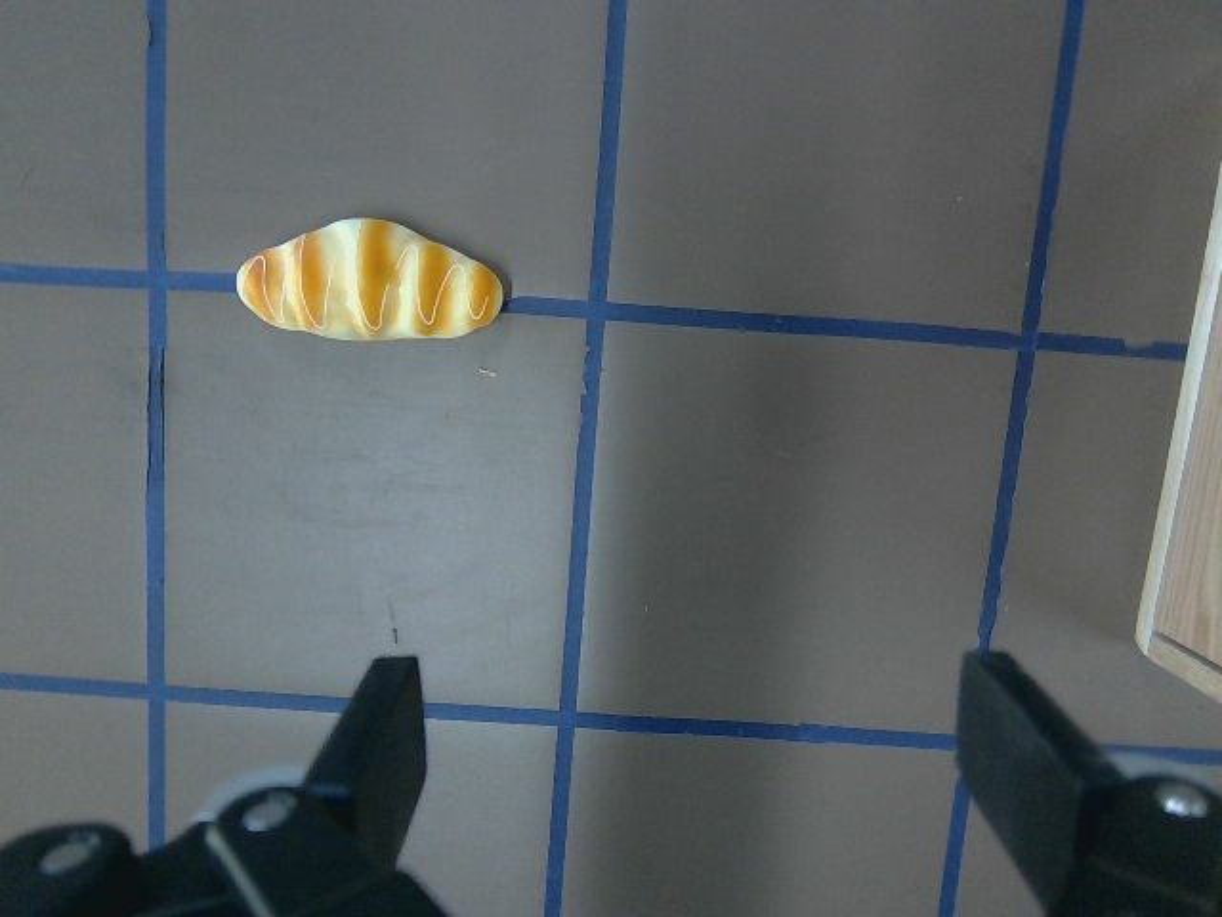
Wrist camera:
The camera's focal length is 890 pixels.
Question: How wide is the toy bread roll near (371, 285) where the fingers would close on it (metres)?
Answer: Around 0.055m

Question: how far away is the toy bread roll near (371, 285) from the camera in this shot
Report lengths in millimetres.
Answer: Around 406mm

